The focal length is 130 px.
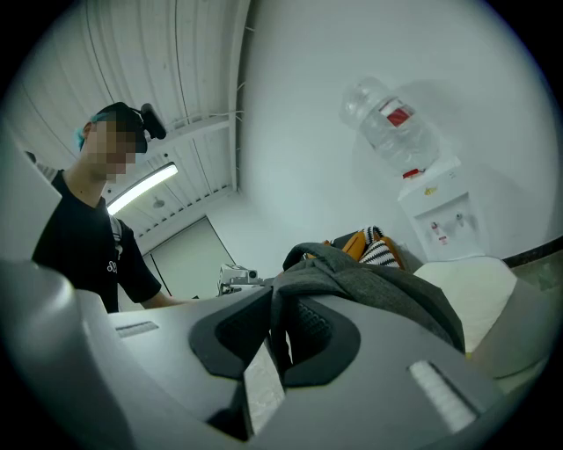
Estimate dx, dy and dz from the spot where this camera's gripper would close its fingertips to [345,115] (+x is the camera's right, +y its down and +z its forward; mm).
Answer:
(304, -548, 378)

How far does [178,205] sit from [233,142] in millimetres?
1866

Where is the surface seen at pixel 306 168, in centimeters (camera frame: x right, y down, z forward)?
(24.4, -52.0, 122.5)

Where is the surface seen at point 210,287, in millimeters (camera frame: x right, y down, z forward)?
(-1593, 1494, 2599)

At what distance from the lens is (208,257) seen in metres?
2.792

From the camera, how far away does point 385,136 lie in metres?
0.389

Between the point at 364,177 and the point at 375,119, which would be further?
the point at 364,177

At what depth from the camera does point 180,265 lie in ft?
8.399

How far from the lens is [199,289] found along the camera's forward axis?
2.519m

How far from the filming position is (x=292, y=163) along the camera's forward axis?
1336mm

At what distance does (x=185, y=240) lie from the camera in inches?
108.46

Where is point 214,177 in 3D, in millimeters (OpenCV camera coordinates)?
(-1449, -962, 2604)

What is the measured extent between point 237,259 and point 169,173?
2125 mm

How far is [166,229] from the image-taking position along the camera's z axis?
2.557 m

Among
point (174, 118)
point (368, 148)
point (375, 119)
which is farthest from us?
point (174, 118)

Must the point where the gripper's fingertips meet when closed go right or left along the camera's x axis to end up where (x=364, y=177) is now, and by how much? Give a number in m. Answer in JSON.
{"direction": "right", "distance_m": 0.588}

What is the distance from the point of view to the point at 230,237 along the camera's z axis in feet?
9.664

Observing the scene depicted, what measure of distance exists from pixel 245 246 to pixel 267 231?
610mm

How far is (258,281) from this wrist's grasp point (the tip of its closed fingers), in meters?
0.225

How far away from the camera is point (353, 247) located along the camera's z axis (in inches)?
33.05

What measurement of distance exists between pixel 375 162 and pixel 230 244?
2.964m

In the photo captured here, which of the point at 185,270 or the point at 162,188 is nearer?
the point at 162,188

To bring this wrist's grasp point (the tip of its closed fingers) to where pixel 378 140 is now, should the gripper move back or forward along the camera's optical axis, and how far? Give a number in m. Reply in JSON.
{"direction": "forward", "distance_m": 0.321}

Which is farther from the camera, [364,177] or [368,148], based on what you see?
[364,177]

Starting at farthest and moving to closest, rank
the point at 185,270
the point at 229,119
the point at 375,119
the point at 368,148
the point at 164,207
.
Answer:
the point at 185,270 → the point at 164,207 → the point at 229,119 → the point at 368,148 → the point at 375,119

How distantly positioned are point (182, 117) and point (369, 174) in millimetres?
2120

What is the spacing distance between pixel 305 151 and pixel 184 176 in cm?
217.8
